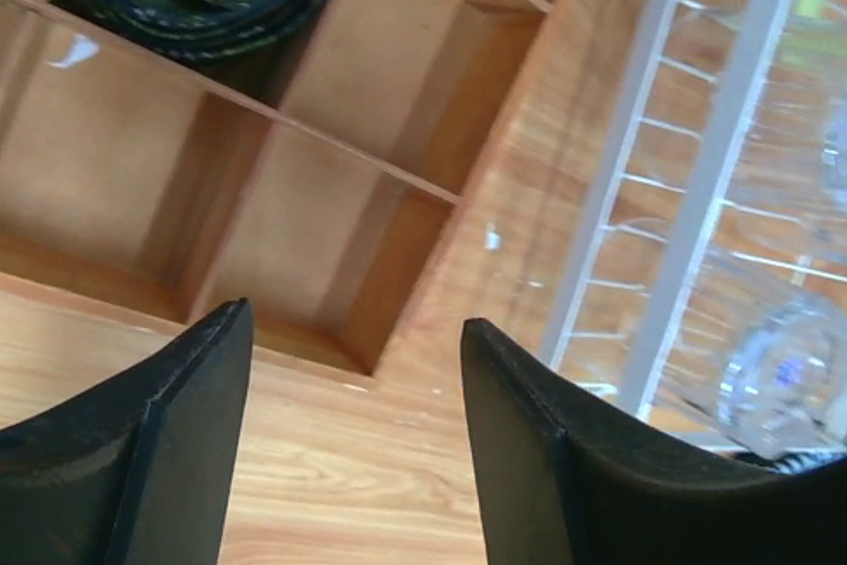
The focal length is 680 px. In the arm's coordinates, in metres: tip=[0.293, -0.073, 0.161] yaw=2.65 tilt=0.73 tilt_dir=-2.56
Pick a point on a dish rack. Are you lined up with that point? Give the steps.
Dish rack: pixel (737, 90)
Where the gripper would land if lowered straight down: (244, 227)
Gap right in the image ≈ 0.165 m
Gap up in the image ≈ 0.052 m
Image right, in the arm's axes = (cos(yaw), sin(yaw)) = (cos(2.65), sin(2.65)) = (-0.882, 0.472)
Image up, in the arm's axes = (-sin(yaw), cos(yaw)) = (-0.472, -0.882)
Move = gap right × image right + gap up × image up = 0.165 × (-0.882, 0.472) + 0.052 × (-0.472, -0.882) = (-0.170, 0.032) m
New position = tip + move = (0.293, -0.073) + (-0.170, 0.032) = (0.123, -0.041) m
Length of the move = √((-0.170)² + 0.032²) = 0.173 m
Lined up (within 0.02 m)? 0.173 ≥ 0.02, so no
